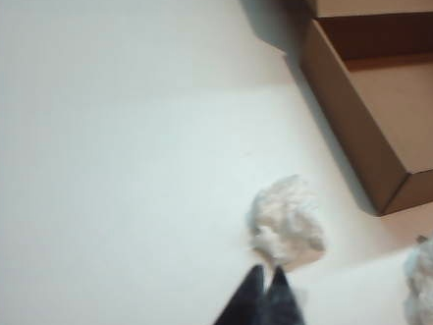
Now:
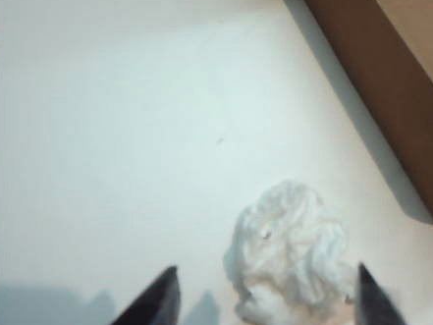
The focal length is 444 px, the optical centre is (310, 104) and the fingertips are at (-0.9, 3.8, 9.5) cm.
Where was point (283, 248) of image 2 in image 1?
[281, 205]
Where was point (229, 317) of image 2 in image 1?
[244, 246]
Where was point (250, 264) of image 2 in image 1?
[261, 211]
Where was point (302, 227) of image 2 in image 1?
[294, 195]
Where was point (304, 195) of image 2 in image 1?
[296, 180]
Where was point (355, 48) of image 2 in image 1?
[336, 108]
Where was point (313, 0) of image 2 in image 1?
[313, 82]
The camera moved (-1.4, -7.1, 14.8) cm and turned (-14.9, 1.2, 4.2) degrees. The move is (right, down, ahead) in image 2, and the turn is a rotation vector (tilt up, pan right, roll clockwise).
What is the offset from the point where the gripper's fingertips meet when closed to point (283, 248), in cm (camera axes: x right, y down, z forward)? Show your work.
Match in image 1: (281, 205)
Lens distortion: small
Without the rotation = (281, 205) rotated by (14.9, -1.2, -4.2) degrees = (276, 90)
Shift in y = 90 - 248 = -158 px
Pixels from centre = 90 - 104 = -14 px
Depth = (focal length * move down - pixels from centre * move ahead) / shift = (444 * (-7.1) - (-14) * 14.8) / (-158) = (-3152.4 - (-207.2)) / (-158) = -2945.2 / (-158) = 18.6 cm
Right of the camera = (x - centre x) * depth / focal length = (283 - 310) * 18.6 / 444 = -1.1 cm
Down from the camera = (y - centre y) * depth / focal length = (248 - 104) * 18.6 / 444 = 6.0 cm
Offset = (right, down, depth) - fingertips = (-1.1, 6.0, 18.6) - (-0.9, 3.8, 9.5) = (-0.2, 2.2, 9.1) cm
Between the fingers? no
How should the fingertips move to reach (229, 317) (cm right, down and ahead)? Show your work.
Match in image 1: (244, 246)
Lens distortion: small
Without the rotation = (244, 246) rotated by (14.9, -1.2, -4.2) degrees = (244, 131)
Shift in y = 131 - 317 = -186 px
Pixels from centre = 131 - 104 = 27 px
Depth = (focal length * move down - pixels from centre * move ahead) / shift = (444 * (-7.1) - 27 * 14.8) / (-186) = (-3152.4 - 399.6) / (-186) = -3552 / (-186) = 19.1 cm
Right of the camera = (x - centre x) * depth / focal length = (229 - 310) * 19.1 / 444 = -3.5 cm
Down from the camera = (y - centre y) * depth / focal length = (317 - 104) * 19.1 / 444 = 9.2 cm
Offset = (right, down, depth) - fingertips = (-3.5, 9.2, 19.1) - (-0.9, 3.8, 9.5) = (-2.6, 5.4, 9.6) cm
Between the fingers? no
